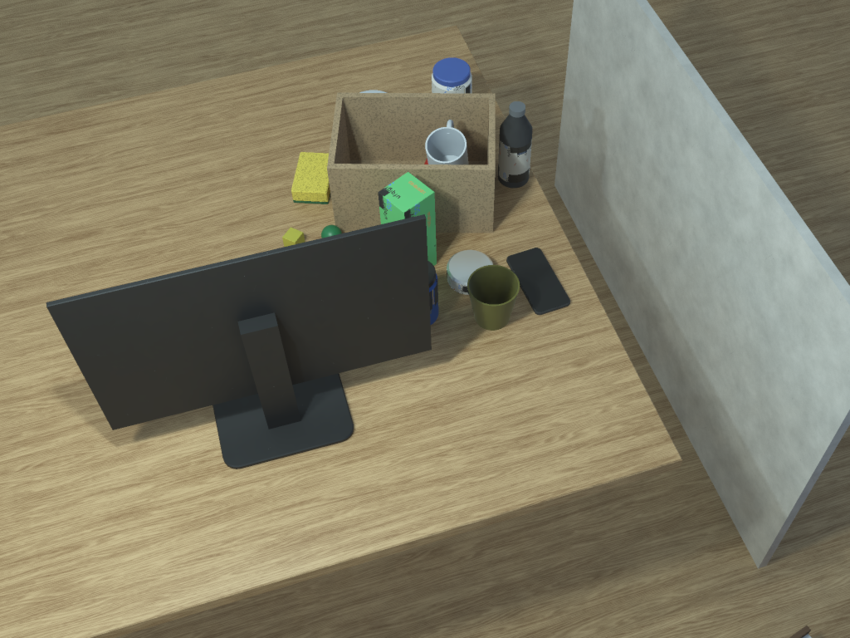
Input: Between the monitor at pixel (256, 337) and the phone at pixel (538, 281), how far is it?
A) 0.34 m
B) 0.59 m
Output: B
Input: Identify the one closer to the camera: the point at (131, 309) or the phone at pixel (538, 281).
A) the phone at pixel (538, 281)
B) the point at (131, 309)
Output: B
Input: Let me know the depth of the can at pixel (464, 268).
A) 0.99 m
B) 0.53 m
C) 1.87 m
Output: C
